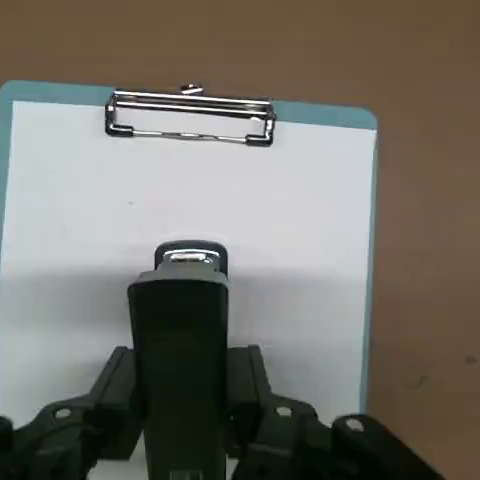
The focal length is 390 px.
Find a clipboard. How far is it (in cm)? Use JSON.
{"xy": [99, 182], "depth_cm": 21.9}
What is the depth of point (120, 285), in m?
0.22
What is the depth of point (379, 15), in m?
0.23
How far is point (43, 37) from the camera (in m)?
0.22
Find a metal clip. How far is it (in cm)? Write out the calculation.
Location: (190, 100)
Opposite edges: (105, 107), (275, 119)
Size in pixels = sqrt((275 - 105)**2 + (119 - 107)**2) = 170 px
Actual size ~ 9.5 cm
Depth = focal length * actual size / size in pixels = 390 * 9.5 / 170 = 21.8 cm
